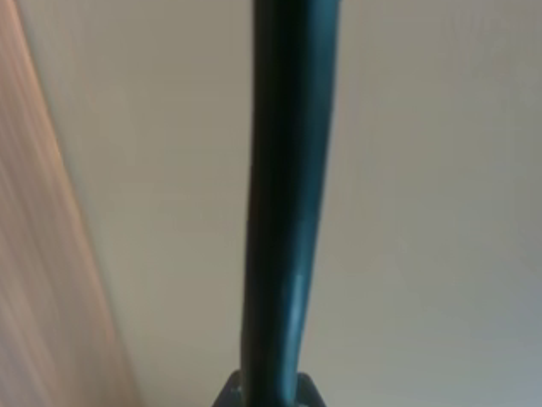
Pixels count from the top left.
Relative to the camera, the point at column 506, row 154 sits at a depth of 550 millimeters.
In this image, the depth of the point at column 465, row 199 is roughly 588 millimeters.
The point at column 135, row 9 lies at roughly 576 millimeters from the camera.
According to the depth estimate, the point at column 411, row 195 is 602 millimeters from the camera.
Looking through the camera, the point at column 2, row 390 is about 625 millimeters away.
